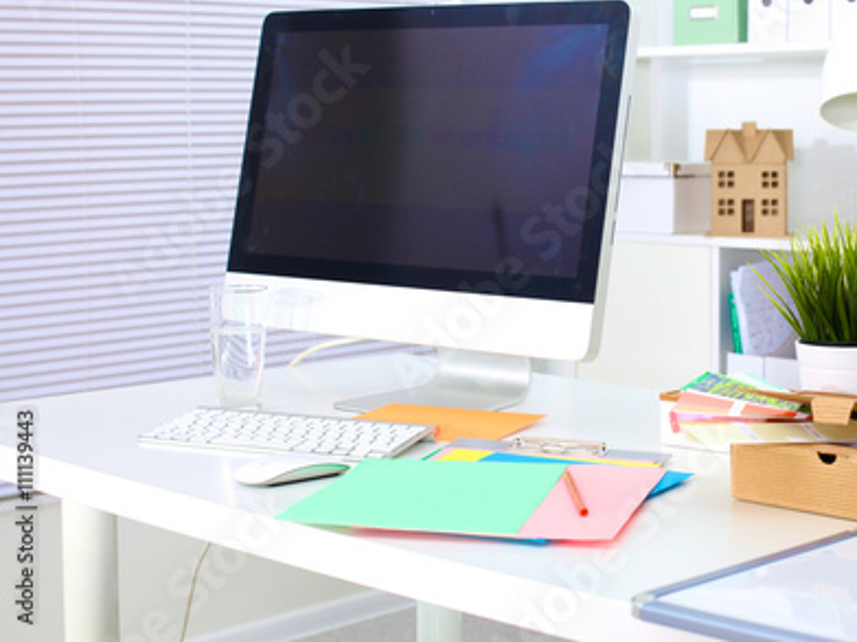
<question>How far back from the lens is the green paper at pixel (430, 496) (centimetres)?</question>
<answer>166.5 centimetres</answer>
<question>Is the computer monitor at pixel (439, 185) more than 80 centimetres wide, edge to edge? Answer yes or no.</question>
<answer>no</answer>
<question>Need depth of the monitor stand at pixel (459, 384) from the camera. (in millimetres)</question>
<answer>2146 millimetres</answer>
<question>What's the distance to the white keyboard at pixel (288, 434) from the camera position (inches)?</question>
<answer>74.6 inches</answer>
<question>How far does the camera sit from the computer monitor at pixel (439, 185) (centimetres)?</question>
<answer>208.8 centimetres</answer>
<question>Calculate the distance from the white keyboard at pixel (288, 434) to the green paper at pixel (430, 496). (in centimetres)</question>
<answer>27.2 centimetres</answer>
